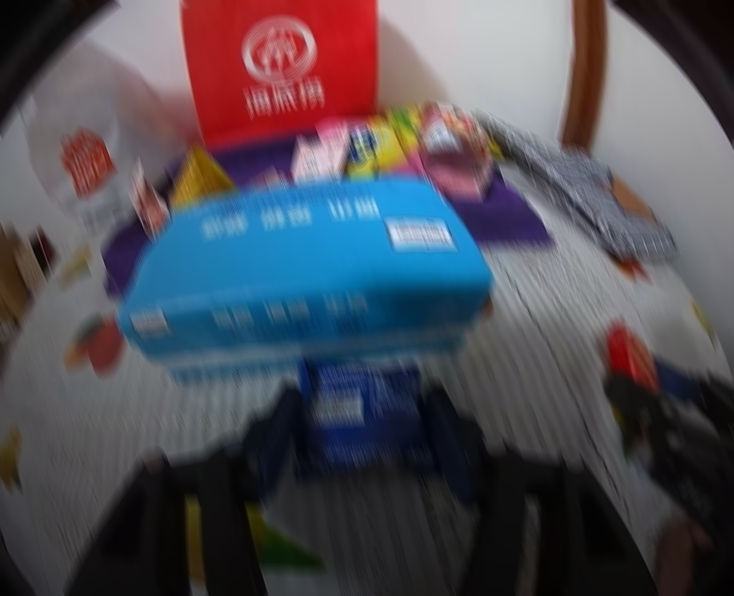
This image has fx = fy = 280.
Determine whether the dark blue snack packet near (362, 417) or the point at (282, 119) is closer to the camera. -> That would be the dark blue snack packet near (362, 417).
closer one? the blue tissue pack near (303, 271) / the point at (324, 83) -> The blue tissue pack near (303, 271).
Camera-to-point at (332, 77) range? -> Looks like 0.236 m.
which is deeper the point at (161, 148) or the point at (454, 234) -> The point at (161, 148) is deeper.
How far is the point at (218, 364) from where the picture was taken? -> About 0.117 m.
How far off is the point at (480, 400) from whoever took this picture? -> Its depth is about 0.123 m.
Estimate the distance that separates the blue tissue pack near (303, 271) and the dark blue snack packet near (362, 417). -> It comes to 0.058 m.
